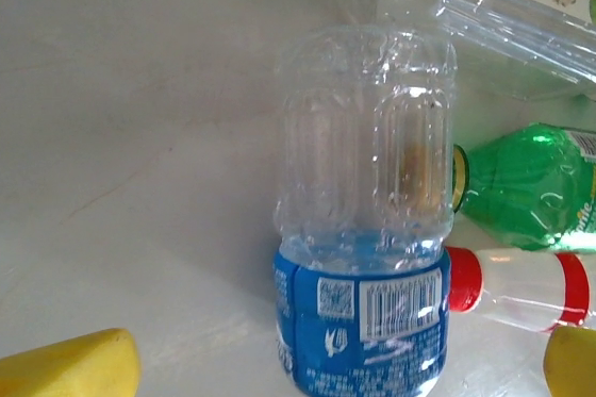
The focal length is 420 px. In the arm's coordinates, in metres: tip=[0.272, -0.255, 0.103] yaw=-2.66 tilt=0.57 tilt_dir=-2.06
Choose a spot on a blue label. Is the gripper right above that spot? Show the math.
Blue label: pixel (362, 338)
Spot straight below the gripper: (241, 257)
Error right in the image ≈ 0.021 m
Error up in the image ≈ -0.013 m
Image right, in the arm's axes = (cos(yaw), sin(yaw)) = (cos(-2.66), sin(-2.66)) = (-0.886, -0.463)
Image up, in the arm's axes = (-sin(yaw), cos(yaw)) = (0.463, -0.886)
Move = error right * image right + error up * image up = 0.021 * (-0.886, -0.463) + (-0.013) * (0.463, -0.886) = (-0.025, 0.002) m
Goal = tip + move = (0.272, -0.255) + (-0.025, 0.002) = (0.247, -0.253) m
Length of the move = sqrt((-0.025)^2 + 0.002^2) = 0.025 m
Lined up (within 0.02 m)? 0.025 >= 0.02, so no
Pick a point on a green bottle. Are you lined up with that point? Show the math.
Green bottle: pixel (547, 186)
Spot straight below the gripper: (241, 257)
Error right in the image ≈ 0.118 m
Error up in the image ≈ 0.025 m
Image right, in the arm's axes = (cos(yaw), sin(yaw)) = (cos(-2.66), sin(-2.66)) = (-0.886, -0.463)
Image up, in the arm's axes = (-sin(yaw), cos(yaw)) = (0.463, -0.886)
Move = error right * image right + error up * image up = 0.118 * (-0.886, -0.463) + 0.025 * (0.463, -0.886) = (-0.093, -0.077) m
Goal = tip + move = (0.272, -0.255) + (-0.093, -0.077) = (0.179, -0.332) m
Length of the move = sqrt((-0.093)^2 + (-0.077)^2) = 0.121 m
Lined up (within 0.02 m)? 0.121 >= 0.02, so no
